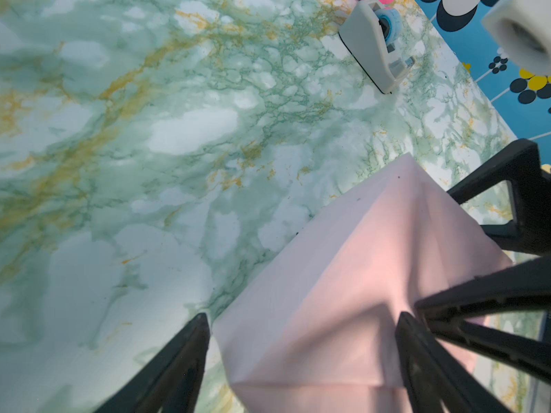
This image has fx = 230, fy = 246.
From where the camera is, is the spot at pixel (111, 334) the more distant one compared to the spot at pixel (397, 313)? Return a boolean.
=> True
The spot at pixel (111, 334) to the spot at pixel (397, 313), how far? (Unit: centimeters) No need to be exact.
=> roughly 18 cm
Using depth, how far is the spot at pixel (252, 155) from the spot at pixel (187, 25)? (Unit: centimeters) No need to be exact.
=> Around 15 cm.
The spot at pixel (53, 340) — depth? (Unit: centimeters) No need to be exact.
=> 17 cm.
Depth to the spot at pixel (184, 318), please. (Unit: centimeters) No need to be exact.
=> Depth: 19 cm.
For this image, determine the depth of the spot at pixel (252, 155). (Unit: centimeters) No need to be exact.
=> 24 cm or so.
Distance from the spot at pixel (53, 340) to the spot at pixel (84, 61)? (Unit: centimeters) No need to be exact.
=> Just about 20 cm.
